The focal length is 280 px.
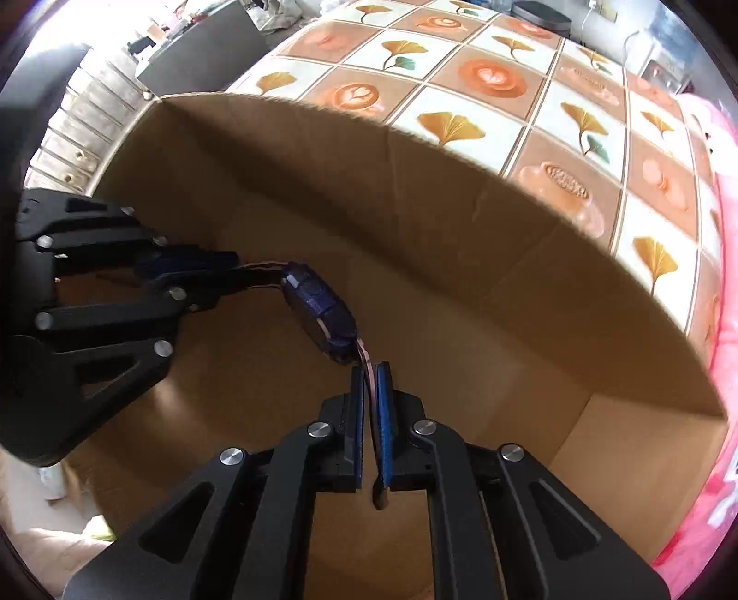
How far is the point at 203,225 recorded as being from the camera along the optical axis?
0.179m

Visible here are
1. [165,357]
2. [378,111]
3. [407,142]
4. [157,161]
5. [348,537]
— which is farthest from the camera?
[378,111]

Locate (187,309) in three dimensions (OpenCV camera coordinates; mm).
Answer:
(-81, 3, 110)

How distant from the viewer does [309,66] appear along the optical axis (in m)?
0.217

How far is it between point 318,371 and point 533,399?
13.2 centimetres

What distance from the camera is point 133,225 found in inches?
4.13

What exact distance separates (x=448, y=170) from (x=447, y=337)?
109 millimetres

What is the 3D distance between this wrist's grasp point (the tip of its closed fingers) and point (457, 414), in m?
0.061

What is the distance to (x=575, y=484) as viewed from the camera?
98 mm

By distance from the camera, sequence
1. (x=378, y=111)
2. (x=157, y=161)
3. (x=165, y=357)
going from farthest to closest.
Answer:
1. (x=378, y=111)
2. (x=157, y=161)
3. (x=165, y=357)

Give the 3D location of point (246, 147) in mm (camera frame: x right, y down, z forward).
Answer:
(-61, -79, 117)

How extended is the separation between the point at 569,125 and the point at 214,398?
1.208 ft

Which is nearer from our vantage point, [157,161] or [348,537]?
[157,161]

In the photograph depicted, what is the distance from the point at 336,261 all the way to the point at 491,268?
4.07 inches

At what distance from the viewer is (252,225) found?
0.627ft

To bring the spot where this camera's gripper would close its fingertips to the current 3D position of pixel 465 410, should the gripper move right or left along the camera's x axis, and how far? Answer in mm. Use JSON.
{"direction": "right", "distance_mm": 55}

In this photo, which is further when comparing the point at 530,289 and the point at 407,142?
the point at 530,289

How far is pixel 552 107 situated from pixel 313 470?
0.306 metres

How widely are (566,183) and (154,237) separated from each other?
265 millimetres

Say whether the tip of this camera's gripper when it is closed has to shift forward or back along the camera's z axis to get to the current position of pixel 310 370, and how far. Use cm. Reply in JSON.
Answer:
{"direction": "forward", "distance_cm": 3.9}

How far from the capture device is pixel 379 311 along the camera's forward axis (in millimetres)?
165

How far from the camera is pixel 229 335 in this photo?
0.182 m

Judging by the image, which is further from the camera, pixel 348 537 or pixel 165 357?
pixel 348 537

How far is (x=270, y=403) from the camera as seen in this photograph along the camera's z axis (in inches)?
6.70

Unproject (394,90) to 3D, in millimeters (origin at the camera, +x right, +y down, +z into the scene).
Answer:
(24, -188, 196)

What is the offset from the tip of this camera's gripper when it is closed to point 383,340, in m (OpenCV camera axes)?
(0.008, -0.016, 0.033)

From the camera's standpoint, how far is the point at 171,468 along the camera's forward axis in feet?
0.569
